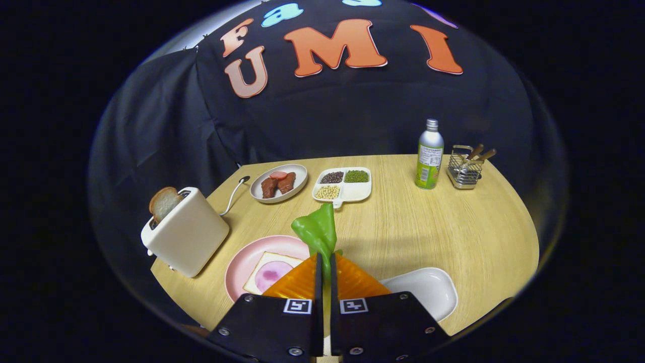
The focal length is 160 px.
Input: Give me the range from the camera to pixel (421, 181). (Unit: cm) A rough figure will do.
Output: It's roughly 37 cm from the lens.
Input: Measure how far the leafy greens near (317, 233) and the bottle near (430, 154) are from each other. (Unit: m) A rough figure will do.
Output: Best guess: 0.32 m.
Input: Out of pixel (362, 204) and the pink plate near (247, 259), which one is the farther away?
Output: I think pixel (362, 204).
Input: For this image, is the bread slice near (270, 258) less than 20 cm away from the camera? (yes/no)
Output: no
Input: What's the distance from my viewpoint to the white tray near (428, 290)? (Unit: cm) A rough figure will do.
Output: Depth: 17 cm.
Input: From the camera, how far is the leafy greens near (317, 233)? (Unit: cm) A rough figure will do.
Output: I'd say 15 cm.
